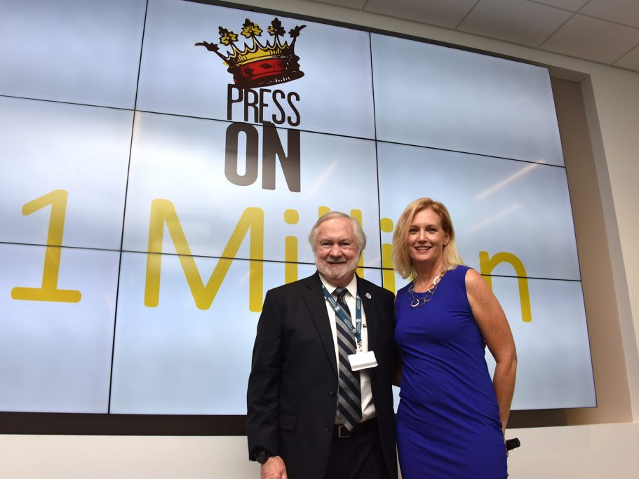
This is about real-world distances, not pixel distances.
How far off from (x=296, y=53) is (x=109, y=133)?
1319 millimetres

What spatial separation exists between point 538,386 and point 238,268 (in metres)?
2.08

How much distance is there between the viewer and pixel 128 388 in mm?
2386

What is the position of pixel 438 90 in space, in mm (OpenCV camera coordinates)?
(862, -1082, 3380)

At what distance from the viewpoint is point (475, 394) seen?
156 cm

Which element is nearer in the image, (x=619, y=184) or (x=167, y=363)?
(x=167, y=363)

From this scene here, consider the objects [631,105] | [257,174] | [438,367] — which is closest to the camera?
[438,367]

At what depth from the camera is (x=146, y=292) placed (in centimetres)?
251

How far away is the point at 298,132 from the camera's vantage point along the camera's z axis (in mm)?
2988

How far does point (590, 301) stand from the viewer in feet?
11.7

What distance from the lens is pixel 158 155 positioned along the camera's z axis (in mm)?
2702

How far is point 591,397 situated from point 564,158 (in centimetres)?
184

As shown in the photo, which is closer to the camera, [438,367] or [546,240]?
[438,367]

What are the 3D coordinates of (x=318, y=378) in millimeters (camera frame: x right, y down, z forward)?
(-6, 487, 1625)

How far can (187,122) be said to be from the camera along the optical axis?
280 centimetres

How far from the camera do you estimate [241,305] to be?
2.63 metres

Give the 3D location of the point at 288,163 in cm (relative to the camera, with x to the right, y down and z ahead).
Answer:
(-20, -48, 292)

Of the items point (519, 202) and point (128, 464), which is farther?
point (519, 202)

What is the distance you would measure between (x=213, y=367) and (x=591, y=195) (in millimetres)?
3241

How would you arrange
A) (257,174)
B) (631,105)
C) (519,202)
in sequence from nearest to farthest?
1. (257,174)
2. (519,202)
3. (631,105)

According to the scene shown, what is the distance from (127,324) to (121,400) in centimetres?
39

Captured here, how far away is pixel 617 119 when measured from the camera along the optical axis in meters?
3.94

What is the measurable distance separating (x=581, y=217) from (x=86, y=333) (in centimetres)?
365
